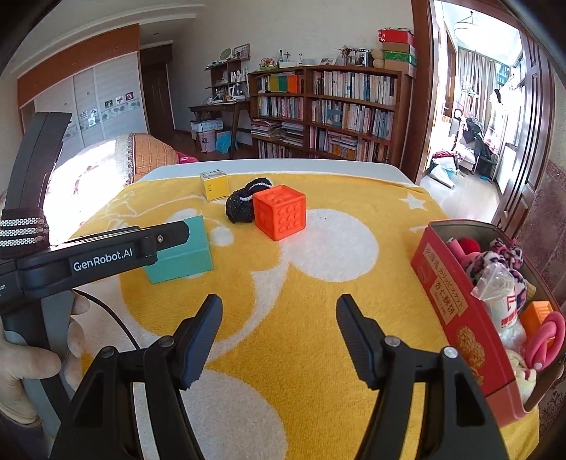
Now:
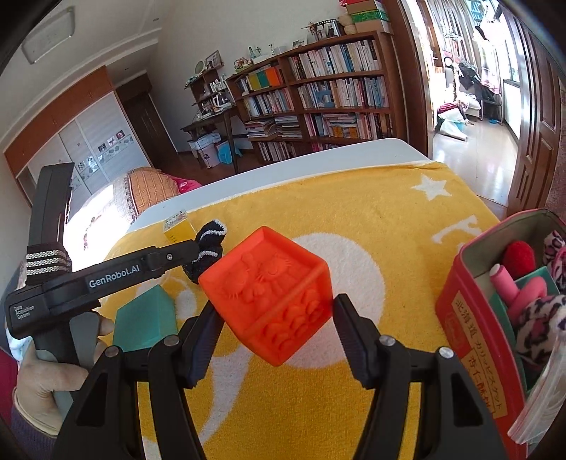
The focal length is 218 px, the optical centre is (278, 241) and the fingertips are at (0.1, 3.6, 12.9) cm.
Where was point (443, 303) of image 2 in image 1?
[417, 256]
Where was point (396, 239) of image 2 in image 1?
[385, 224]
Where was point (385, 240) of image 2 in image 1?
[378, 223]
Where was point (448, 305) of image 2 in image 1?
[420, 255]
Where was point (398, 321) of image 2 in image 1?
[387, 265]
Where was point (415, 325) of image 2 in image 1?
[398, 269]
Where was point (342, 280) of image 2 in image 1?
[348, 238]
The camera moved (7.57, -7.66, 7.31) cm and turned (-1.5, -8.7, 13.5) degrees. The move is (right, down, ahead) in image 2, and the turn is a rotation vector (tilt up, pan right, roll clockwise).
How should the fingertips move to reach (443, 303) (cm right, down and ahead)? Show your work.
Same point in image 1: (417, 256)
Lens distortion: too large to triangulate
Depth: about 12.3 cm
Right of the camera: about 12.4 cm
Down from the camera: about 4.6 cm
From the fingertips = (right, down, depth) - fingertips = (12.4, 4.6, 12.3) - (0.1, 3.6, 12.9) = (12.3, 1.0, -0.6) cm
Is that point where the fingertips would close? no
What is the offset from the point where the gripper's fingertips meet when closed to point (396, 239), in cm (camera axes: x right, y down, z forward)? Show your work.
Same point in image 1: (385, 224)
Lens distortion: too large to triangulate
Depth: about 21.0 cm
Right of the camera: about 12.7 cm
Down from the camera: about -0.2 cm
From the fingertips = (right, down, depth) - fingertips = (12.7, -0.2, 21.0) - (0.1, 3.6, 12.9) = (12.6, -3.8, 8.1) cm
Is that point where the fingertips would close? no
